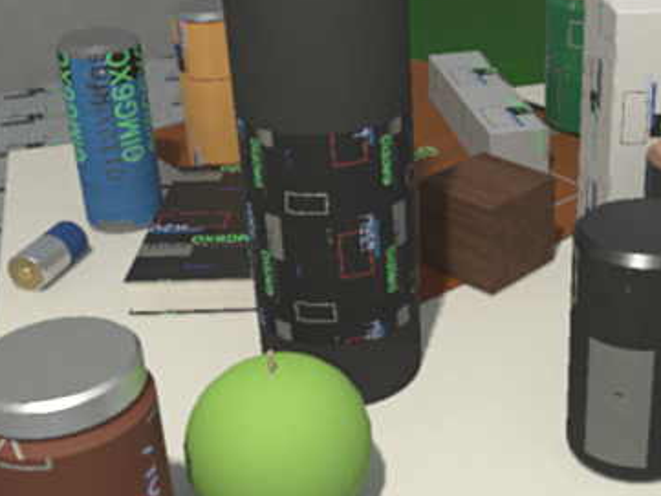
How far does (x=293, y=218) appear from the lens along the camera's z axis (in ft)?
1.748

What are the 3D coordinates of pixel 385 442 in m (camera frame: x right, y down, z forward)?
(0.028, 0.097, 0.553)

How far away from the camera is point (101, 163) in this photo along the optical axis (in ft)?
2.482

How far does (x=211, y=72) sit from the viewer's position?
0.792 metres

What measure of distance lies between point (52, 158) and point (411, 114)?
458 mm

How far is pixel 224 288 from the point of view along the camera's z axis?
0.671 meters

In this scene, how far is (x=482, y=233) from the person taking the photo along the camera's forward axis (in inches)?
25.75

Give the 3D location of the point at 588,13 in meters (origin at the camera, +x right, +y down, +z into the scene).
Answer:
(0.146, -0.134, 0.607)

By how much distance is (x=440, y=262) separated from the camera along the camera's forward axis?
2.278 ft

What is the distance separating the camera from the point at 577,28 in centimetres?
83.9

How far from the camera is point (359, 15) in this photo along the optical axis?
1.599 feet

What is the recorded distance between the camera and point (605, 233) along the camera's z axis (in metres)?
0.474

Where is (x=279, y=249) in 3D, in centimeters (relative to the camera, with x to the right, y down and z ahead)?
(-2.5, 0.1, 54.6)
